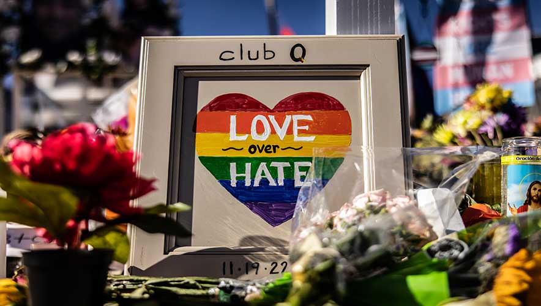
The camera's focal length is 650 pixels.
Operator: Please tell me the depth of the framed artwork as seen from the camera.
a) 316.4 in
b) 72.5 in
c) 34.7 in
d) 151.5 in
Robot: c
Operator: Could you tell me the width of the painted heart?
a) 4.3 in
b) 15.6 in
c) 8.2 in
Robot: c
Operator: How far is the painted heart from where the picture was taken?
a) 8.6 in
b) 4.3 in
c) 17.2 in
d) 34.5 in
Robot: d
